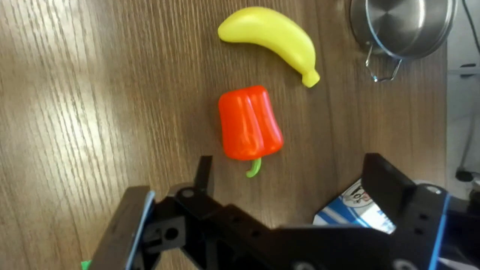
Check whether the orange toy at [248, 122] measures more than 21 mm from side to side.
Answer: yes
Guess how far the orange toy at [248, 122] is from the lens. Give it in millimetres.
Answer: 220 mm
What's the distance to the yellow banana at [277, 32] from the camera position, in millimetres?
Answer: 217 mm
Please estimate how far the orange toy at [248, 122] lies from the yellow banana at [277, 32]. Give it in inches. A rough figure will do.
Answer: 3 in
